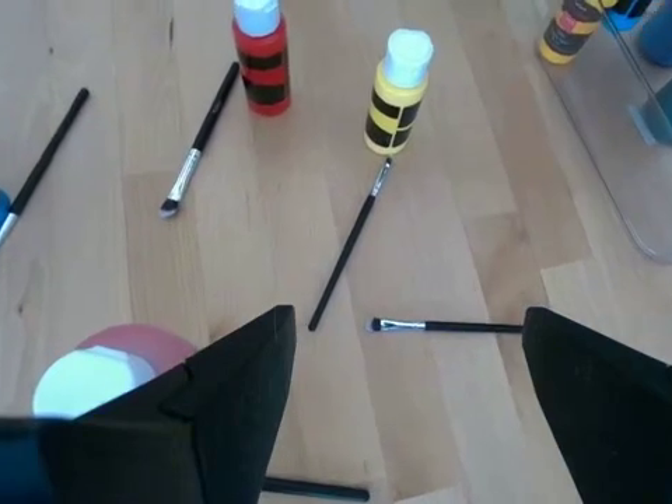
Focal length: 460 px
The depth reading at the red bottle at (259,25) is 26.8 cm.
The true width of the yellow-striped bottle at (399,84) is 3.0 cm.
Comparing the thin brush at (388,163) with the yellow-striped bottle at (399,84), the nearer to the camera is the yellow-striped bottle.
